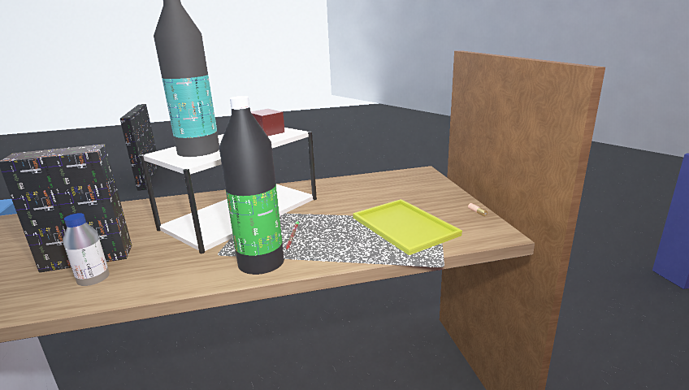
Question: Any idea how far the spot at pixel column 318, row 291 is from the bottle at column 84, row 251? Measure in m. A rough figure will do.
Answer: 1.10 meters

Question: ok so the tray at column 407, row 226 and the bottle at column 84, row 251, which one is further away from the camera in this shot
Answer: the tray

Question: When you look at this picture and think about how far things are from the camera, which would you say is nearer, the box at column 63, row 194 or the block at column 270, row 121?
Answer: the box

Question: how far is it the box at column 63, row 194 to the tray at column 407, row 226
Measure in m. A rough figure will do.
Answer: 0.67 meters

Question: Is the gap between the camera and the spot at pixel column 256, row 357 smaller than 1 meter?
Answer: no

